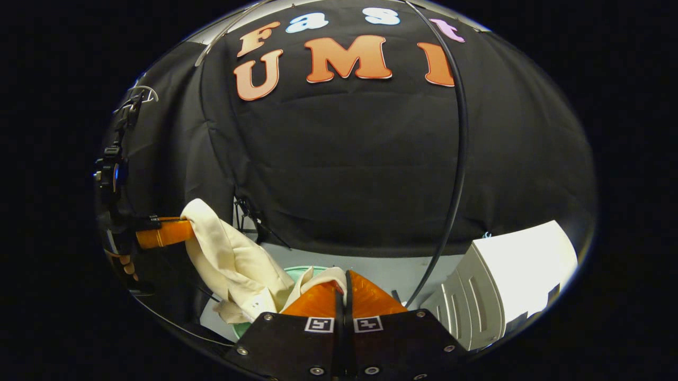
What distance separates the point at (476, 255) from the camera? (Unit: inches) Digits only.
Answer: 11.9
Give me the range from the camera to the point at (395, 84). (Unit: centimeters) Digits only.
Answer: 54.4
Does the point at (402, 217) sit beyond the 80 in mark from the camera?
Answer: No.
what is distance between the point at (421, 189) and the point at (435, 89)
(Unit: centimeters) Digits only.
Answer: 55.4
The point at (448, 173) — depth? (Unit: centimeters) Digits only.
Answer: 69.6
